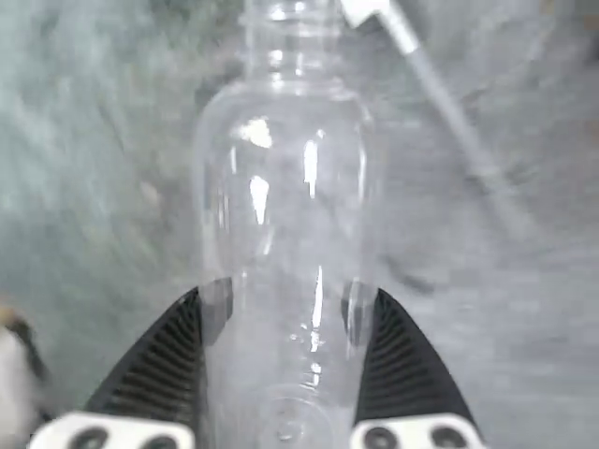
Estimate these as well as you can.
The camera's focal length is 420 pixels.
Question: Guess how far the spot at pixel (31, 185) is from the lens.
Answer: 171mm

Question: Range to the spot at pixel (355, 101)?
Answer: 153mm

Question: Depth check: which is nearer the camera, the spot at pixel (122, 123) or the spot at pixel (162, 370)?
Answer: the spot at pixel (162, 370)

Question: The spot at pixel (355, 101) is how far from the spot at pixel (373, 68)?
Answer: 13mm

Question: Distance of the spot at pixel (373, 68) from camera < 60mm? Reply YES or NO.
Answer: NO

